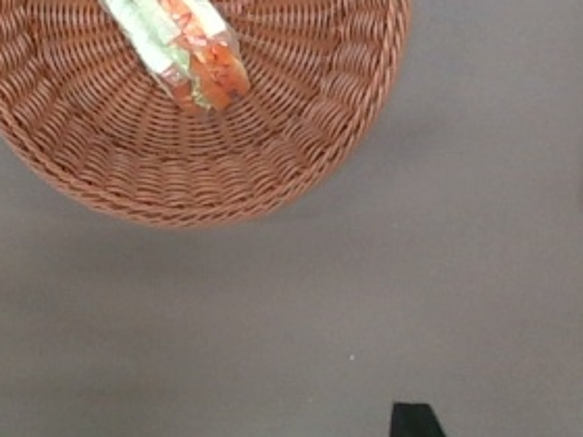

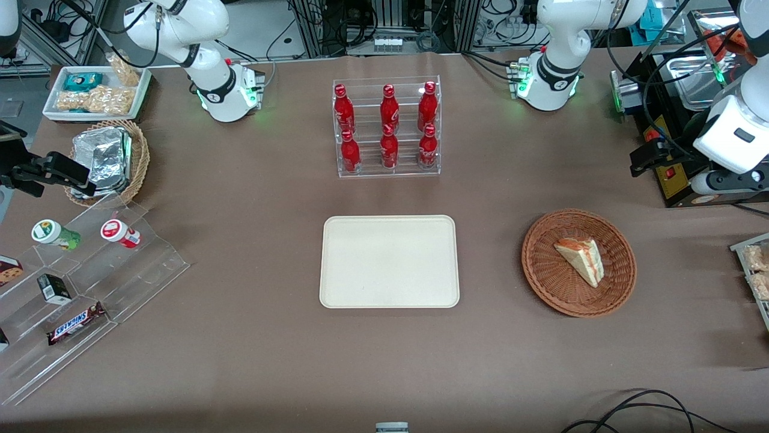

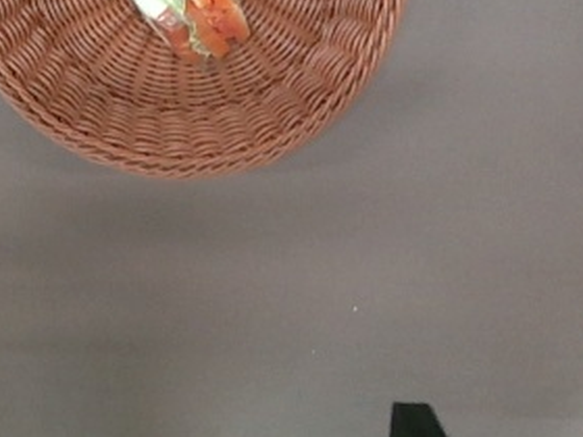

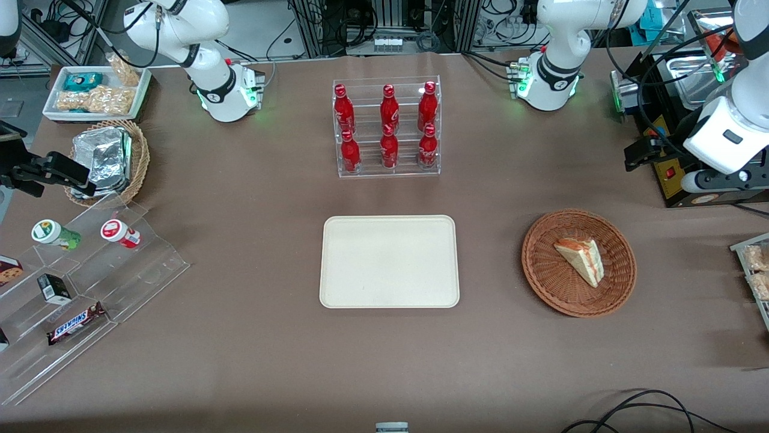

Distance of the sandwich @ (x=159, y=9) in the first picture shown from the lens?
~456 millimetres
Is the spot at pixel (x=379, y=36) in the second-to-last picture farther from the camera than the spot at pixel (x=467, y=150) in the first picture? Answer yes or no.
no
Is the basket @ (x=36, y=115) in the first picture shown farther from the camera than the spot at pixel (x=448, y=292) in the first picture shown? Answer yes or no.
no
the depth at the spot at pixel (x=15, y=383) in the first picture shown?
~647 millimetres
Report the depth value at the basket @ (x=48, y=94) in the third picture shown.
~526 millimetres
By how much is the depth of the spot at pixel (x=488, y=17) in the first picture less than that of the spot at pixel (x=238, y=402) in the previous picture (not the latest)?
98 millimetres
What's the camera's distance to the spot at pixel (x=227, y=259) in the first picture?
~624 millimetres
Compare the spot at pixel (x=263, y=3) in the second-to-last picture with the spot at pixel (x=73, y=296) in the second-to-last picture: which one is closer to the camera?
the spot at pixel (x=263, y=3) in the second-to-last picture
